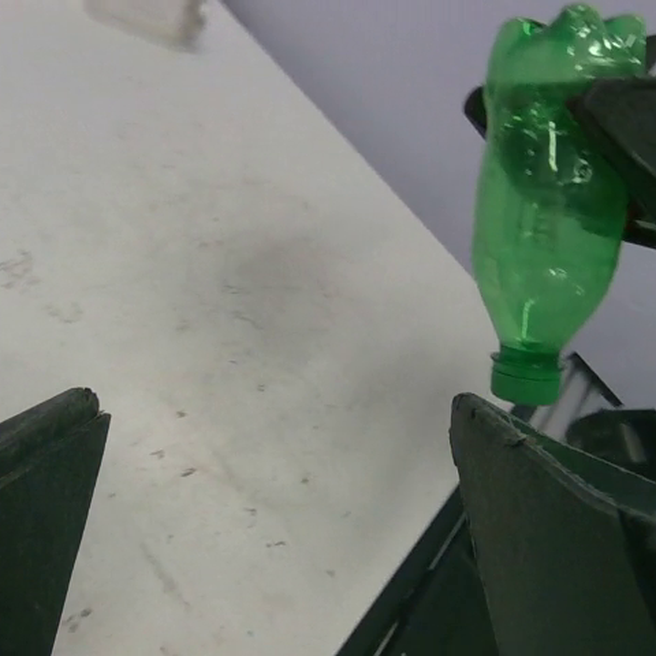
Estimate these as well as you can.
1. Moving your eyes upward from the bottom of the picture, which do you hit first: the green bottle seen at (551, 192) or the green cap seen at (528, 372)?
the green cap
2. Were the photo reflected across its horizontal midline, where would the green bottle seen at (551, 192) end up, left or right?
right
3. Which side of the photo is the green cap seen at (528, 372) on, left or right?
right
